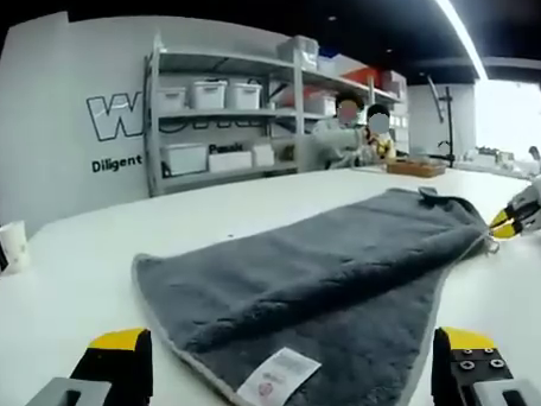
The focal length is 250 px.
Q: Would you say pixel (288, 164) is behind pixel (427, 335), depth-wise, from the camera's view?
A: Yes.
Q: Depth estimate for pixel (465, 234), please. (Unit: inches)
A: 10.6 inches.
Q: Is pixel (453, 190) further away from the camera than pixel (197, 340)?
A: Yes.
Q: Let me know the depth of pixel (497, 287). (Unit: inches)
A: 7.1 inches.
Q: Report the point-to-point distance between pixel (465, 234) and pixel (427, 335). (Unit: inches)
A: 7.8 inches.
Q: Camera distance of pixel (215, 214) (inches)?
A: 22.8 inches.
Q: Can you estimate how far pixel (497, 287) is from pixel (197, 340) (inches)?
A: 12.1 inches.
